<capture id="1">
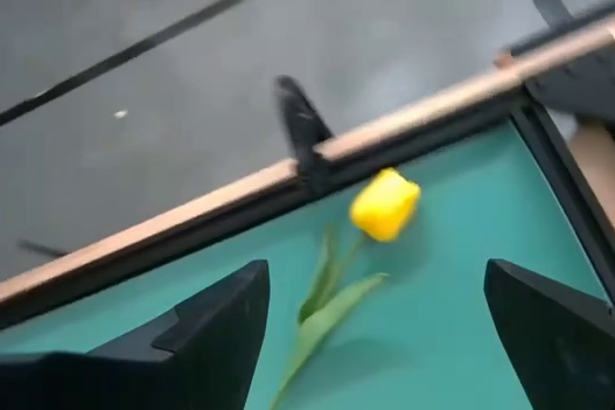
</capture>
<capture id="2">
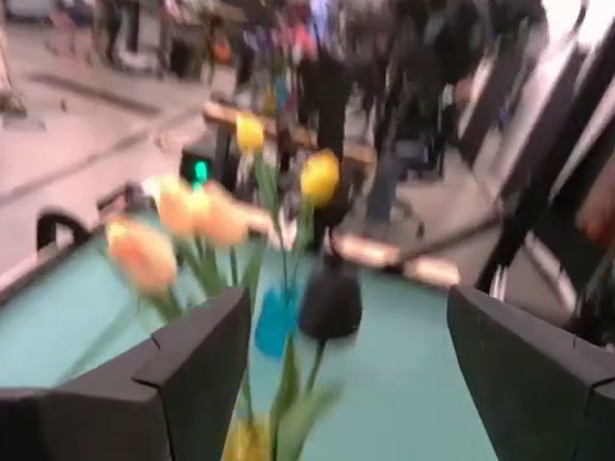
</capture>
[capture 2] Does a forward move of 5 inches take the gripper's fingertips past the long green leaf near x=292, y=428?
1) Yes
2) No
2

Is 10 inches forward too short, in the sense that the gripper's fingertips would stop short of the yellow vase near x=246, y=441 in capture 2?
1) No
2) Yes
1

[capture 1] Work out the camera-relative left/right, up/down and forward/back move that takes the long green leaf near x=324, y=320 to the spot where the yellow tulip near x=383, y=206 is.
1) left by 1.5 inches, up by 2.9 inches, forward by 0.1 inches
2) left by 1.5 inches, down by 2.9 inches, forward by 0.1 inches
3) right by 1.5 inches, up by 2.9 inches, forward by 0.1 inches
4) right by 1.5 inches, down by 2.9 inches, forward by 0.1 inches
3

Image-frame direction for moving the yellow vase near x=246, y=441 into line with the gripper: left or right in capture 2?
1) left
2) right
2

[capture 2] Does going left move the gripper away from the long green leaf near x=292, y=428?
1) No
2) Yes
1

